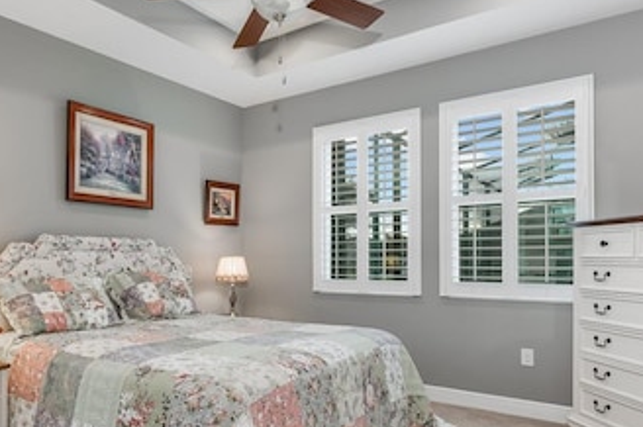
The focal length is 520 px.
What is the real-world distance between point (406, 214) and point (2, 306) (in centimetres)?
319

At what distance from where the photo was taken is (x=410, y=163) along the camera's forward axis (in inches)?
181

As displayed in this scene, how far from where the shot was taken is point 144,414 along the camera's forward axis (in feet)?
6.71

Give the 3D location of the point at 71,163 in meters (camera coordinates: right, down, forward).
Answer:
(-1.88, -0.37, 3.70)

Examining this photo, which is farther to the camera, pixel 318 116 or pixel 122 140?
pixel 318 116

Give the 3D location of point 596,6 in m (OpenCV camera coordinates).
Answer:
(1.69, -1.29, 3.83)

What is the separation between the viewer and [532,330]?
13.3 ft

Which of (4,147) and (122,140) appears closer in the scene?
(4,147)

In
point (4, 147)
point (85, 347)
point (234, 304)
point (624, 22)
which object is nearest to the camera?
point (85, 347)

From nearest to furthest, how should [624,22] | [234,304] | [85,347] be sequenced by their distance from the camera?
[85,347] → [624,22] → [234,304]

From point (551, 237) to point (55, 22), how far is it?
3803mm

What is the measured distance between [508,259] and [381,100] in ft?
5.55

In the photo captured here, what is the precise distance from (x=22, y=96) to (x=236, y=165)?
7.72 ft

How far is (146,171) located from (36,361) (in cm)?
217

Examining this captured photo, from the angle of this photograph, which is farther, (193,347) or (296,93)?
(296,93)

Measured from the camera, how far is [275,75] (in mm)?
4700

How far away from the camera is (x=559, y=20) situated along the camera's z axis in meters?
3.99

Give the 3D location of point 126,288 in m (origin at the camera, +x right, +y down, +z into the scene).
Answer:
(-1.43, 0.55, 3.61)

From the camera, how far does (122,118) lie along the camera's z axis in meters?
4.14

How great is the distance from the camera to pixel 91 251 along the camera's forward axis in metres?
3.72

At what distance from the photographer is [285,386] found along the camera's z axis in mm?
2176

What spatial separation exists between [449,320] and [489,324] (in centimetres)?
29

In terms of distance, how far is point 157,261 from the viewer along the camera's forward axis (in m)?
4.25
